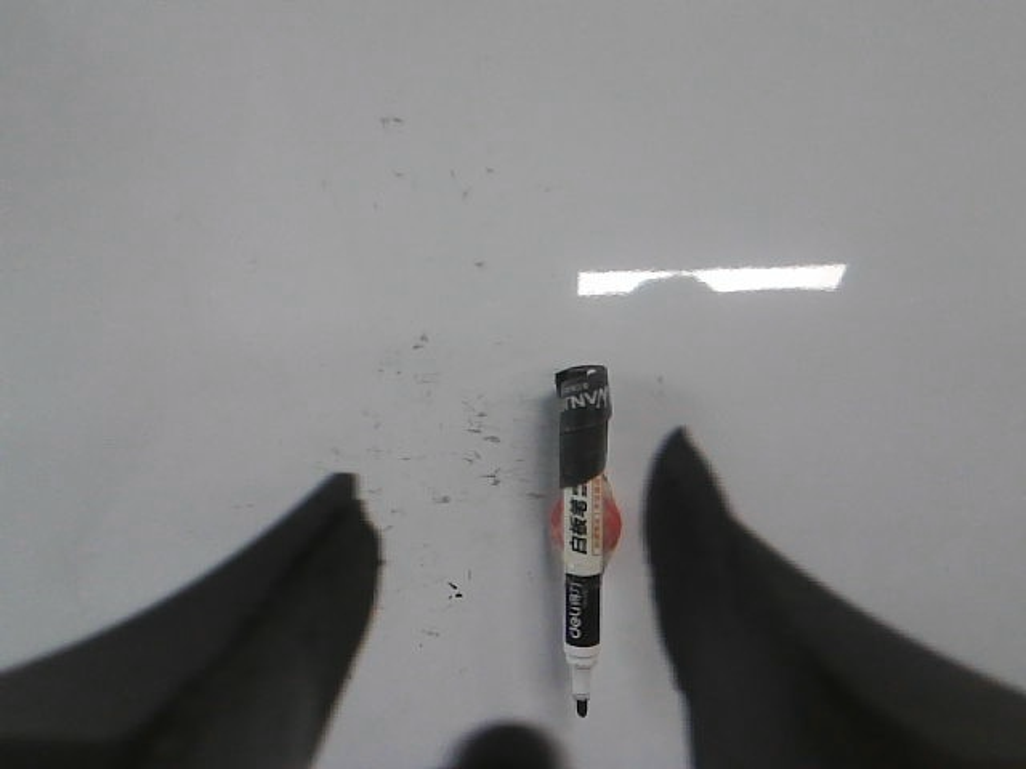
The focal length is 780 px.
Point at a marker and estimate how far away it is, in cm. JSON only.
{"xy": [582, 385], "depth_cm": 30.2}
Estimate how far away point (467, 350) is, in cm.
32.9
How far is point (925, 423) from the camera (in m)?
0.33
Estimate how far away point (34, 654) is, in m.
0.34
